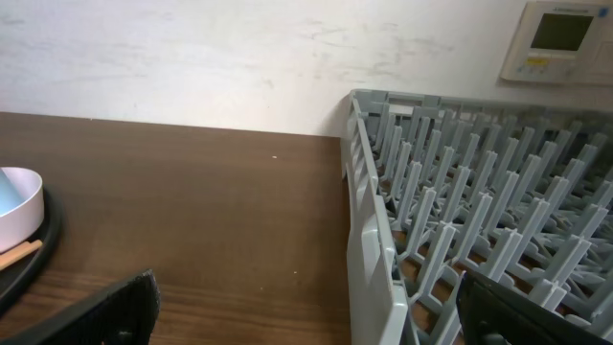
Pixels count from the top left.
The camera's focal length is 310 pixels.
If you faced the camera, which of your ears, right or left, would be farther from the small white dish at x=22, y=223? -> left
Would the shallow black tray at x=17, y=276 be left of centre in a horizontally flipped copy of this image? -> no
